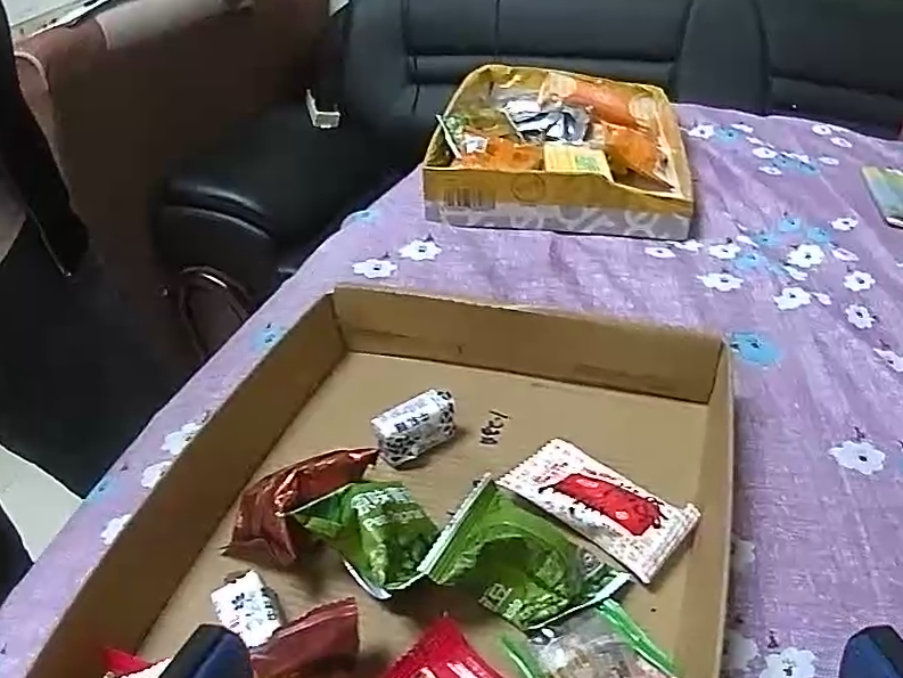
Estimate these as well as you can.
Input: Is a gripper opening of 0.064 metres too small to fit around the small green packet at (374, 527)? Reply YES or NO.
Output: NO
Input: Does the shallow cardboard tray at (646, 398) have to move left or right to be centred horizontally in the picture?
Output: left
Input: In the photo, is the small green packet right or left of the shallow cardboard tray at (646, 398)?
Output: left
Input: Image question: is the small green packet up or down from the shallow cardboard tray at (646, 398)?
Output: down
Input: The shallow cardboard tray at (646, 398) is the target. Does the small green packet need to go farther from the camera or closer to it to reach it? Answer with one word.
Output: farther
